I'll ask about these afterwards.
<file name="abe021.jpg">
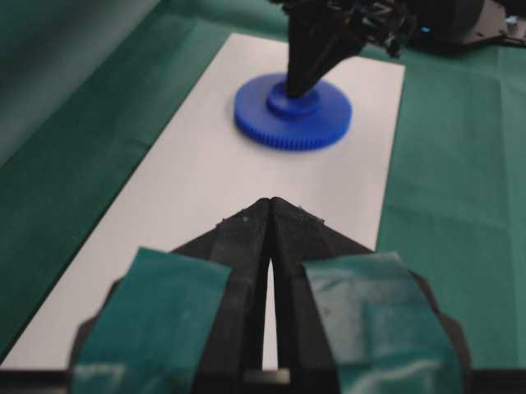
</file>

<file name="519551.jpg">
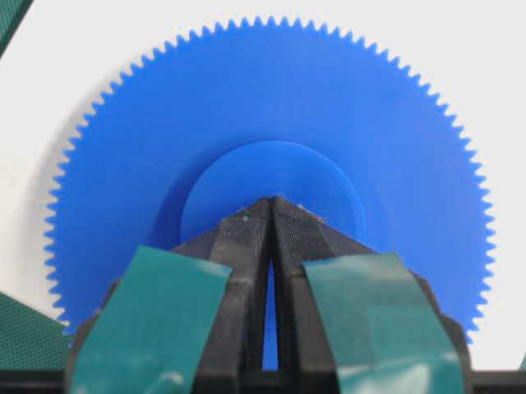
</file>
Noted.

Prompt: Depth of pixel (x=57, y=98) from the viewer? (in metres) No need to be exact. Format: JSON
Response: {"answer_m": 0.17}

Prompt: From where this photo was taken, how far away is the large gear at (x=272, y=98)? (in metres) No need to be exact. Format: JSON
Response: {"answer_m": 0.16}

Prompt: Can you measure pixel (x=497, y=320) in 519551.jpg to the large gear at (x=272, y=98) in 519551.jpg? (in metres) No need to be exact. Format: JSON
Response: {"answer_m": 0.10}

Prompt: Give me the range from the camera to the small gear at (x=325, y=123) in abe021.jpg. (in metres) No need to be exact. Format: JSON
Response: {"answer_m": 0.49}

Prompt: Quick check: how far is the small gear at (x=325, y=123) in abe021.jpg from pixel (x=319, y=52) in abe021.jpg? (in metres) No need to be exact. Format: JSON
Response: {"answer_m": 0.07}

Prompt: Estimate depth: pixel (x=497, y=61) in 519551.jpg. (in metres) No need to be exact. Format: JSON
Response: {"answer_m": 0.17}

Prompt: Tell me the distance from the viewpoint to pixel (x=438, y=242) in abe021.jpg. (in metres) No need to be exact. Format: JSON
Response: {"answer_m": 0.41}

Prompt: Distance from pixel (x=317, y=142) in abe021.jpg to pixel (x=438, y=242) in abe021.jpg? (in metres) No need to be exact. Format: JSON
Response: {"answer_m": 0.14}

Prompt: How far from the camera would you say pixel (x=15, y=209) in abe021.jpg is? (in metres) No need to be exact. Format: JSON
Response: {"answer_m": 0.41}

